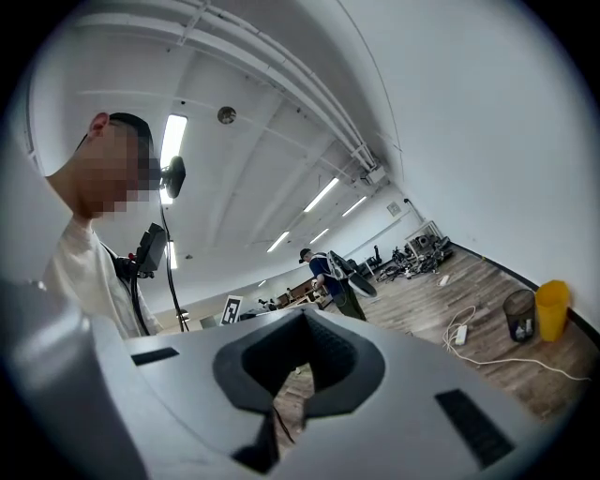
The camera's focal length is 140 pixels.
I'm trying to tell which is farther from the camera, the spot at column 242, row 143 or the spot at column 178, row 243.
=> spot at column 178, row 243
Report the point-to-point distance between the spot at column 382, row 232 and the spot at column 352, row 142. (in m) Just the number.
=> 3.71
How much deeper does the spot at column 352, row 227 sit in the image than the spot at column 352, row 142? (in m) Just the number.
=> 3.23
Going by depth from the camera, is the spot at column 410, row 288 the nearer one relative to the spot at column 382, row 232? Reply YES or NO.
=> YES
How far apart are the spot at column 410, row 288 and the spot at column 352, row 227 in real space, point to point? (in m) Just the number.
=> 3.42
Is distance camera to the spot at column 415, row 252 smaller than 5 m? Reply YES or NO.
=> YES
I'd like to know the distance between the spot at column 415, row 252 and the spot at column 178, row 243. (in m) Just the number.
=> 6.97
